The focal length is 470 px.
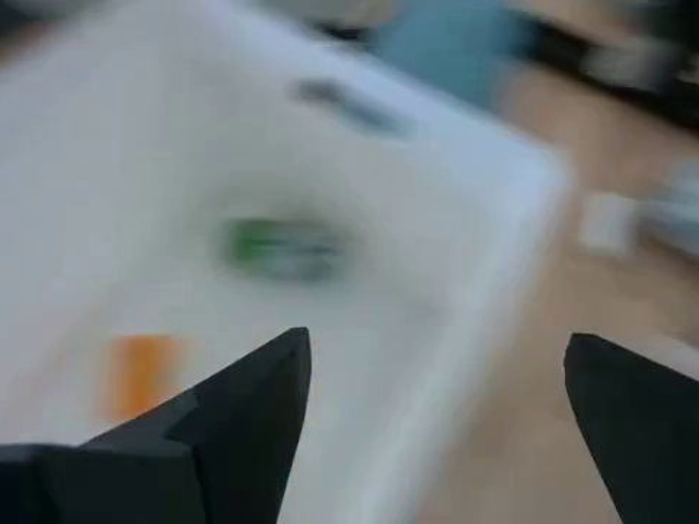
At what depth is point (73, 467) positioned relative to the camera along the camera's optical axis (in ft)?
0.131

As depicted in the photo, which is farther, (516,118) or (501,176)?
(516,118)

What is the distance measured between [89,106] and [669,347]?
54.8 cm

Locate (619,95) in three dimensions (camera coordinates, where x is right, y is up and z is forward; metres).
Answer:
(0.375, 0.232, 0.619)

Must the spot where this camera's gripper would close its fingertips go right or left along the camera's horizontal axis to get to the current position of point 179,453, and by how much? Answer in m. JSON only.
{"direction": "left", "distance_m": 0.041}

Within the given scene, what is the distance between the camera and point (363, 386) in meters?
0.420

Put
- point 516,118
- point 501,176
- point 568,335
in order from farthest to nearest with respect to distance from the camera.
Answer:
1. point 516,118
2. point 568,335
3. point 501,176

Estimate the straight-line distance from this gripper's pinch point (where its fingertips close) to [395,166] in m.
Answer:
0.261

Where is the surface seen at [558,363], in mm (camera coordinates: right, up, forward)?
(203, -98, 438)

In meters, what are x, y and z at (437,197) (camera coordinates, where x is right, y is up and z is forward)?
(0.066, 0.048, 0.347)

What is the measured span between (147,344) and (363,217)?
0.224 meters

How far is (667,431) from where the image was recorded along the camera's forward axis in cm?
6.7

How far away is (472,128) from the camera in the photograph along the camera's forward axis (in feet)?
0.976

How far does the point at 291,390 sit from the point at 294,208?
37.7cm

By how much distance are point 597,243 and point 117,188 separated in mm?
483

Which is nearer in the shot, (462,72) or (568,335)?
(568,335)

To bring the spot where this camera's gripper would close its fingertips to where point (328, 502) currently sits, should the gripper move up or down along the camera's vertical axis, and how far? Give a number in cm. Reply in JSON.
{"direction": "down", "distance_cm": 17.3}

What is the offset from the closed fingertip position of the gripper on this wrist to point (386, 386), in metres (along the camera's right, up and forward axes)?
(0.013, -0.092, 0.314)

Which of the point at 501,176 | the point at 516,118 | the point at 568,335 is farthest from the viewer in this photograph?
the point at 516,118

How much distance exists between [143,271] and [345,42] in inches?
16.95

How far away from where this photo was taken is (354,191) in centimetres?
39.6

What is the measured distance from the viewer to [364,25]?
0.699 m

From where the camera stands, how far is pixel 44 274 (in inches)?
14.85

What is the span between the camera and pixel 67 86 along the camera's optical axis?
34.0 cm

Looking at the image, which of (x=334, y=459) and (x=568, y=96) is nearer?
(x=334, y=459)

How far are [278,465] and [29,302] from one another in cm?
36.5

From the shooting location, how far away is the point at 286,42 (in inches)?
13.02
